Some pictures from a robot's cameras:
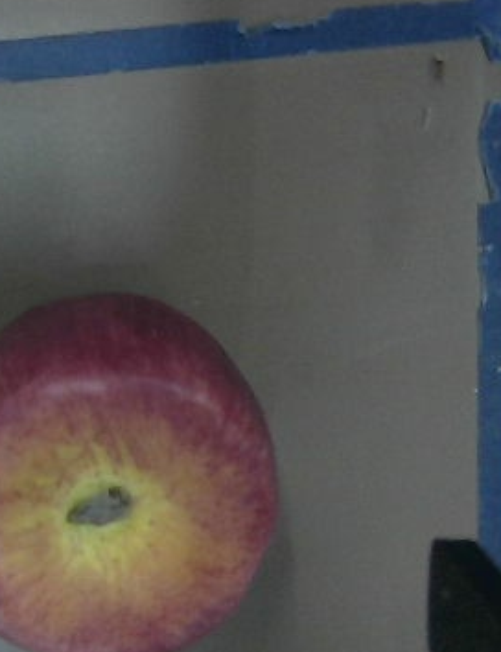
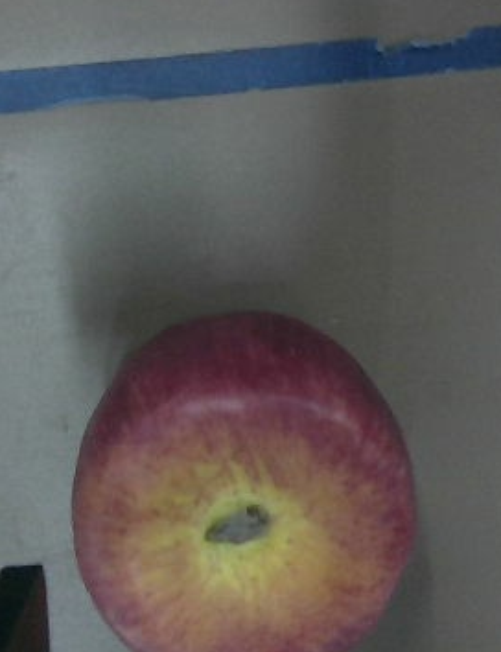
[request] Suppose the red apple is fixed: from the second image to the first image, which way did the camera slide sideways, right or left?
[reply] Right
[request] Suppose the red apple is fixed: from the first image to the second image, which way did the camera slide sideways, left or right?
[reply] Left
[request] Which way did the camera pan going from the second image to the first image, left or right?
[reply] Right
